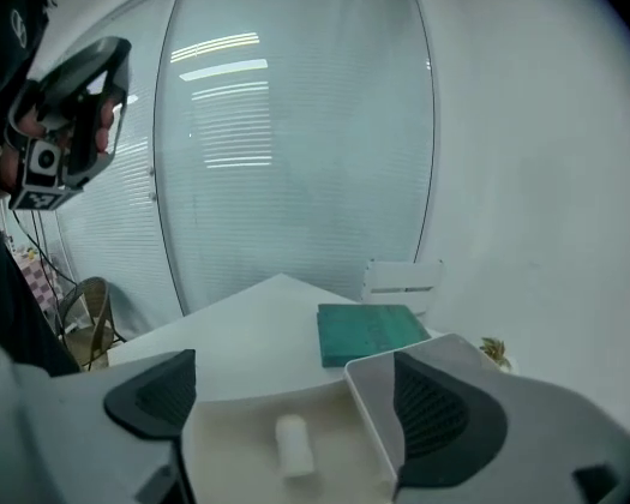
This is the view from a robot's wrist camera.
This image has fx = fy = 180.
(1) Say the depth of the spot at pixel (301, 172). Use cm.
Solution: 62.3 centimeters.
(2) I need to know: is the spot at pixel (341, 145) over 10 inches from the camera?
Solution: Yes.
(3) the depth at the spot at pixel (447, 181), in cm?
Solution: 61.3 centimeters.
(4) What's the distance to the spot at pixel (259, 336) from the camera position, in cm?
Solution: 38.1 centimeters.
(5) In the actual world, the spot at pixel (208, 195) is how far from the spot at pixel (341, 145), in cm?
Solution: 53.2 centimeters.
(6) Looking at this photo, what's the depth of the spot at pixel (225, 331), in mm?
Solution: 380 millimeters.
